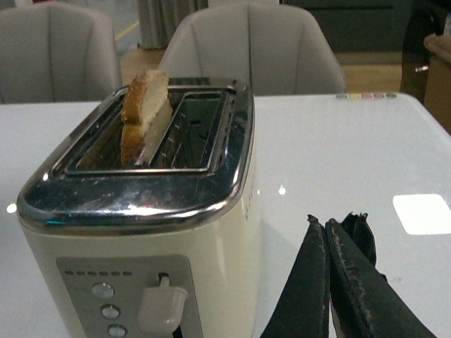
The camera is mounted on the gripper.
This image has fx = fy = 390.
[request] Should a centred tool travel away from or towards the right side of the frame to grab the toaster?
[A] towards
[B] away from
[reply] [B] away from
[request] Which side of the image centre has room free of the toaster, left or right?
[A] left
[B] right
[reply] [B] right
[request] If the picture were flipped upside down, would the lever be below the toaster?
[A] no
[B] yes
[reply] [A] no
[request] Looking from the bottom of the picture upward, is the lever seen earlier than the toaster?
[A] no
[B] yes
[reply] [B] yes
